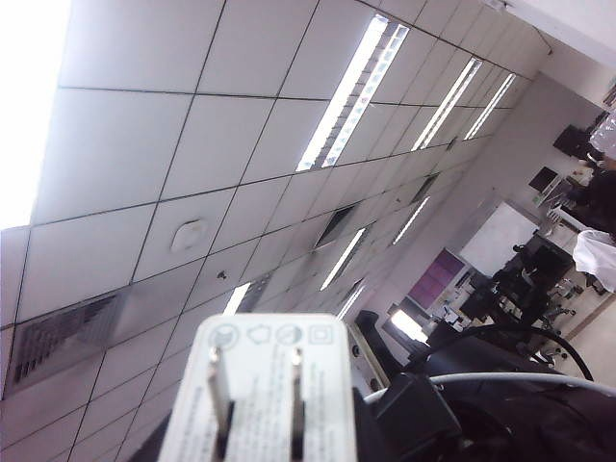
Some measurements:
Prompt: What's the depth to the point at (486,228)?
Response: I'd say 7.40 m.

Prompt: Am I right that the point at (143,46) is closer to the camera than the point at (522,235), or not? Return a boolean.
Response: true

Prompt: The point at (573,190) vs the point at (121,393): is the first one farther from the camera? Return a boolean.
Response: true

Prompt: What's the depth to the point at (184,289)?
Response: Maybe 2.97 m.

